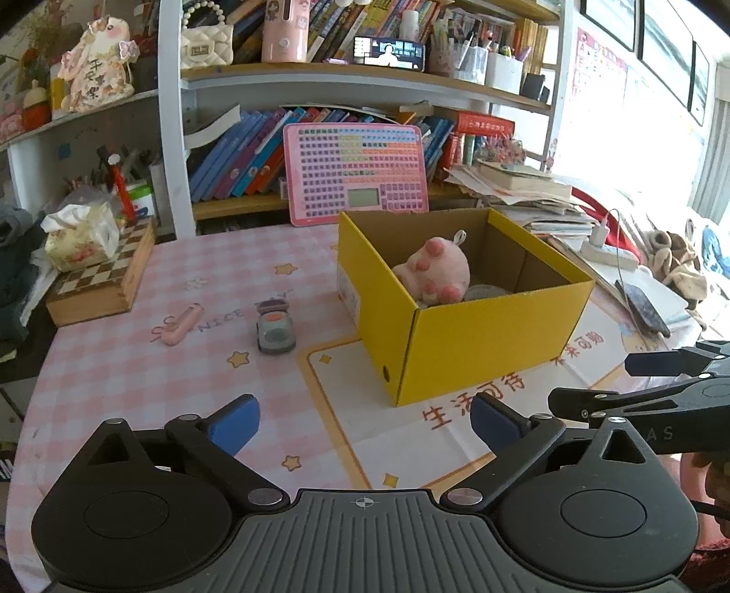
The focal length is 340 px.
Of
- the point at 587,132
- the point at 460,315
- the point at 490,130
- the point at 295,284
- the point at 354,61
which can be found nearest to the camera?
the point at 460,315

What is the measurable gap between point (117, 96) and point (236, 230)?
1.258 ft

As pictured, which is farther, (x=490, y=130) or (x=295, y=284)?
(x=490, y=130)

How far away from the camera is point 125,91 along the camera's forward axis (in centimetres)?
38.8

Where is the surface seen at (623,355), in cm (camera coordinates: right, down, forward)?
(38.4, 6.1, 39.9)

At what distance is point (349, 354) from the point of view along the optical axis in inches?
14.87

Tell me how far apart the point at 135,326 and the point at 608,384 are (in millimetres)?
630

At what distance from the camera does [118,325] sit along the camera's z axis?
38.2 cm

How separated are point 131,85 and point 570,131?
1533 millimetres

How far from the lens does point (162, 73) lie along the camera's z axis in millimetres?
395

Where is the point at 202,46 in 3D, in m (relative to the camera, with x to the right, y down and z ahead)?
(-0.289, -0.473, 0.409)

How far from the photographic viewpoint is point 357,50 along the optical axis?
1.772ft

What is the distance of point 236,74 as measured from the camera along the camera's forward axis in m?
0.49

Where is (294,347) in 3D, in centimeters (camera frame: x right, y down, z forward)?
(-8.1, 3.7, 37.9)

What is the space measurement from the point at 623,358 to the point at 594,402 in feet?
1.19

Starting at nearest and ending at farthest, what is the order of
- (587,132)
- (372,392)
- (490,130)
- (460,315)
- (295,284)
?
(460,315) < (372,392) < (295,284) < (490,130) < (587,132)

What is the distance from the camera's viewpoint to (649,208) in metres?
1.37

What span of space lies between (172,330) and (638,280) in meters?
0.88

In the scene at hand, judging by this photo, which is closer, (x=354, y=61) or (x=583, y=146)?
(x=354, y=61)

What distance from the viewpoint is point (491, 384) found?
1.151ft

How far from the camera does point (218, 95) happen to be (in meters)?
0.66

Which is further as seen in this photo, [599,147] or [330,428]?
[599,147]

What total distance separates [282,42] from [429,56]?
36.4 cm
